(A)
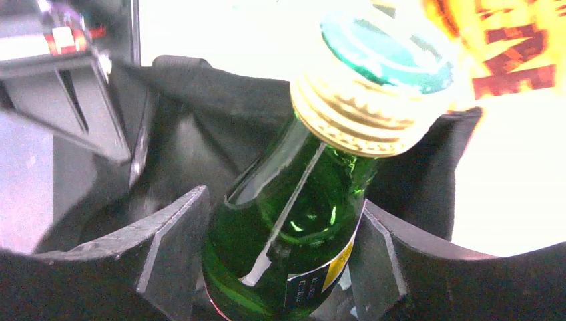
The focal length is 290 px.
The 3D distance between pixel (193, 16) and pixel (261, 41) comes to 112 mm.
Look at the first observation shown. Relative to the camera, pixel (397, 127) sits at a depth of 74 mm.
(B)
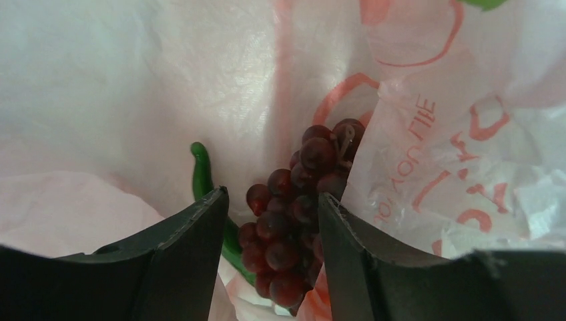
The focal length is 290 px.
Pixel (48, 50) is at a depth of 204 mm.
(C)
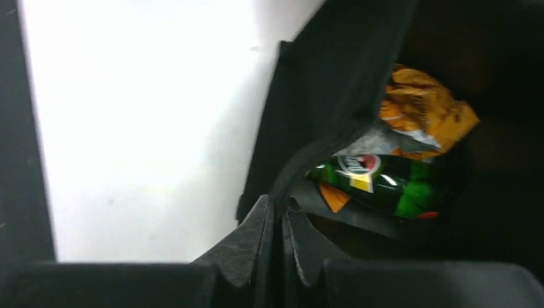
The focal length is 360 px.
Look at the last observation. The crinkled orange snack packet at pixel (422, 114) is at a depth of 404 mm.
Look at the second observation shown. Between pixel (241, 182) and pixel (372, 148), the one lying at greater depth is pixel (241, 182).
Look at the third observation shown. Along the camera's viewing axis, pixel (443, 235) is 412 mm out.
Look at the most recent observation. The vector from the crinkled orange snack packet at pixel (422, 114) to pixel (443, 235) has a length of 146 mm.
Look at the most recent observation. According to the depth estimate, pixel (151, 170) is 380 mm from the camera.
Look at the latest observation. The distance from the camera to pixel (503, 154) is 352 mm.
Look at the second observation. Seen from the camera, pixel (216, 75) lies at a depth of 193 mm.
